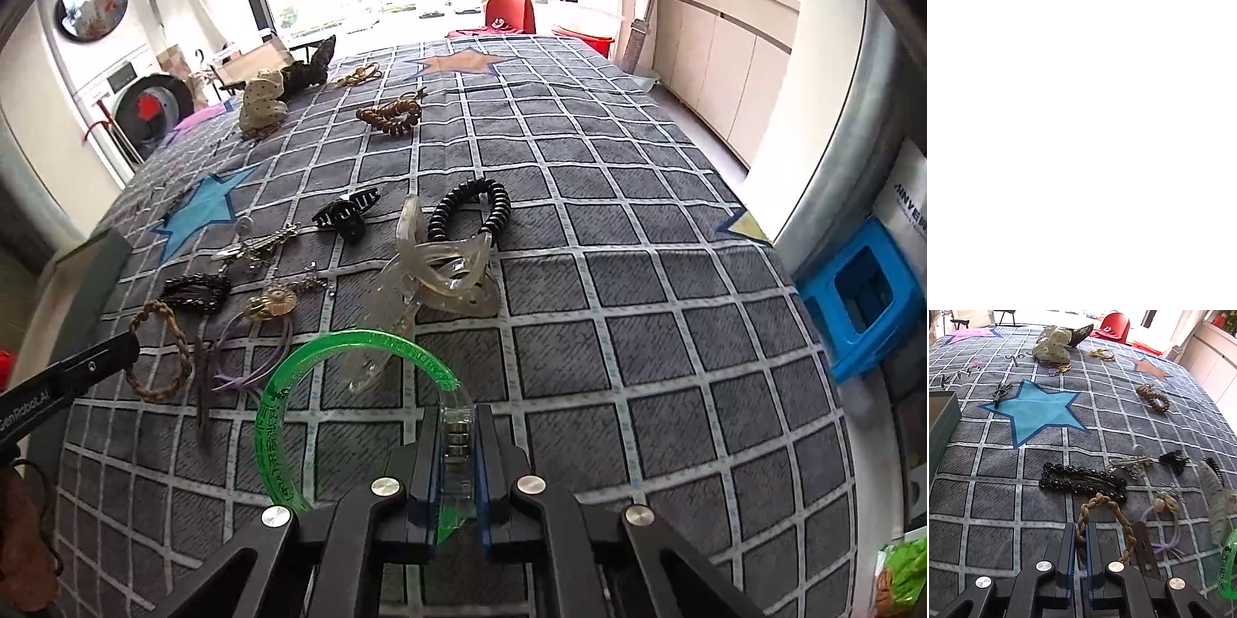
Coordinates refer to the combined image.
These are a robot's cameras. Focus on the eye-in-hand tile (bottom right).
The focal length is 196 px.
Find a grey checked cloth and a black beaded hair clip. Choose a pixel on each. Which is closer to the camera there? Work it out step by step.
Grey checked cloth: pixel (1004, 502), depth ≈ 15.2 cm
Black beaded hair clip: pixel (1083, 480), depth ≈ 17.7 cm
Depths: 15.2 < 17.7
Answer: grey checked cloth
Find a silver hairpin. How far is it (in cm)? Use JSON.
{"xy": [1130, 463], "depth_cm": 20.3}
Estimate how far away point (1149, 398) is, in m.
0.284
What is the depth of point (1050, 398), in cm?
24.1
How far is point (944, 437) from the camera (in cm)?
15.7
